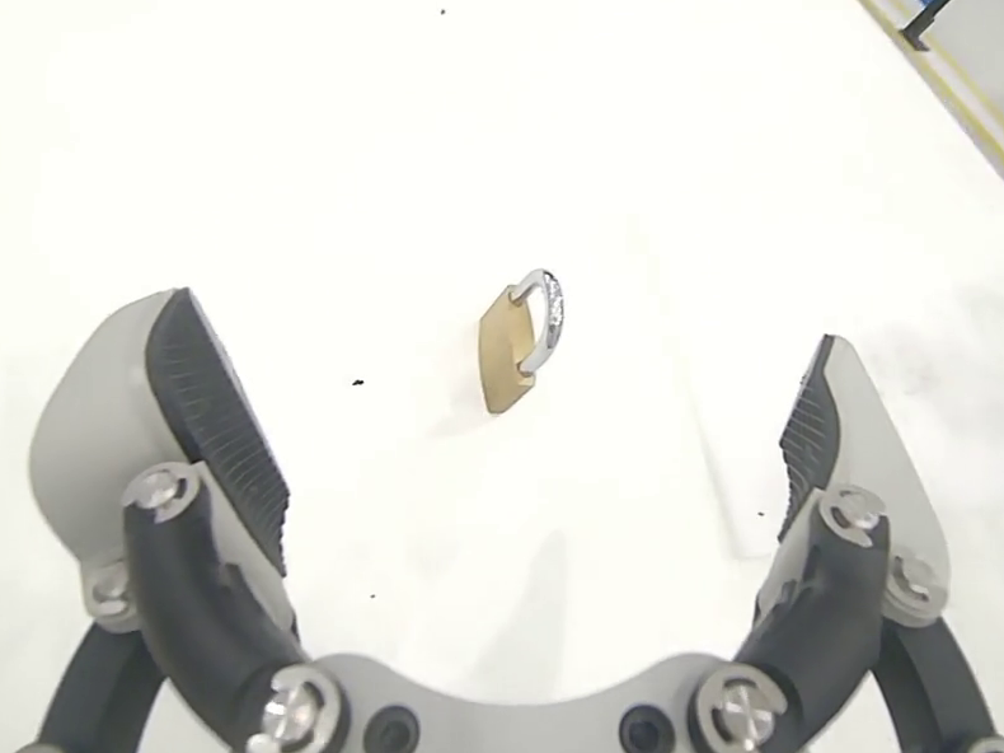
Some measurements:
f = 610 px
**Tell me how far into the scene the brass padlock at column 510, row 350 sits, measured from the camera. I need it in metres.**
0.241 metres

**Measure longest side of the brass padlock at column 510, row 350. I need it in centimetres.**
5.7 centimetres

